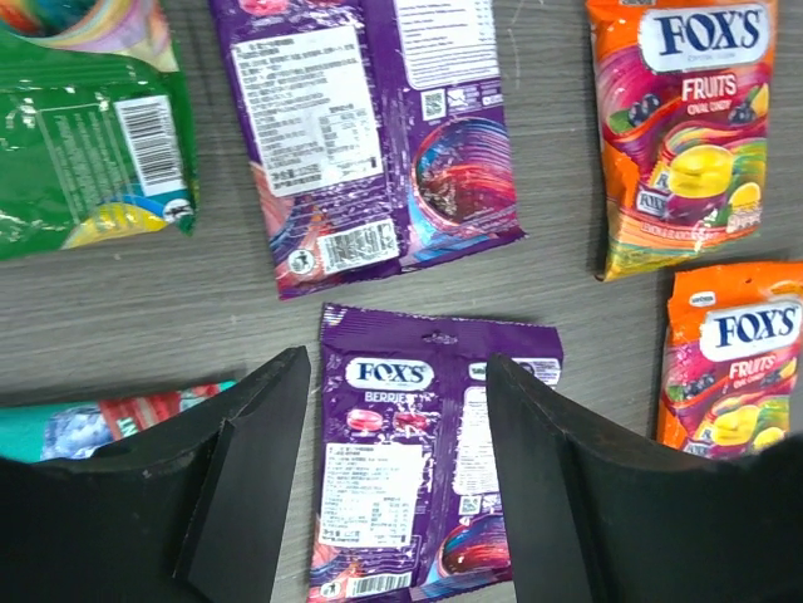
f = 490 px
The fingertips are 4.2in off the tabletop.
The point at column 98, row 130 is 1.0in above the tabletop.
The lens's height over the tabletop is 9.4in.
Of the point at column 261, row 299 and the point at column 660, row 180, the point at column 660, row 180 is higher.
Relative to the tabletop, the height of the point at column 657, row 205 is 0.8in.
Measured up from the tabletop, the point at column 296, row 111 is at 1.0in.
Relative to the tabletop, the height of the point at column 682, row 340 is 0.7in.
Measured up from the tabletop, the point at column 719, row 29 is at 0.9in.
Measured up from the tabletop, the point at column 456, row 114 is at 1.0in.
